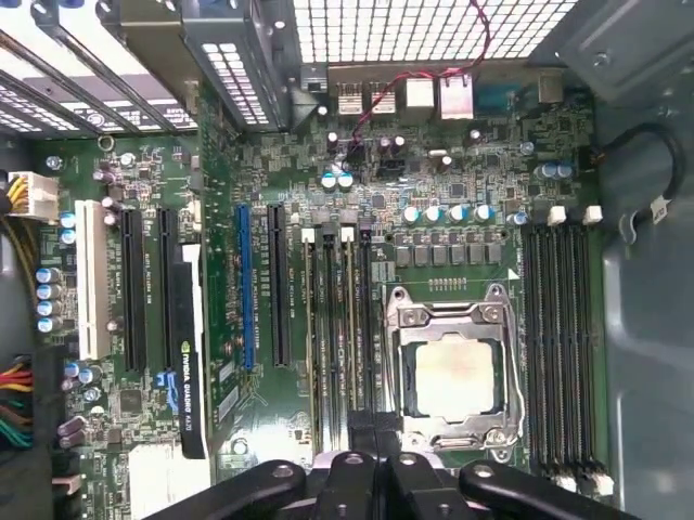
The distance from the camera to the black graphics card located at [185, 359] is 174 millimeters.
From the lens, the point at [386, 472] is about 120 millimeters away.
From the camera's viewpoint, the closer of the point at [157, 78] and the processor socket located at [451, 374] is the point at [157, 78].
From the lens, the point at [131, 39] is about 144 millimeters away.
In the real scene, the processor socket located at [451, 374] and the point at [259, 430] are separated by 113 millimeters, point to point.
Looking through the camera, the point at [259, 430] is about 243 millimeters away.
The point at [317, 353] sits 243 millimeters from the camera.
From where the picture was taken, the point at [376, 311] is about 245 millimeters away.
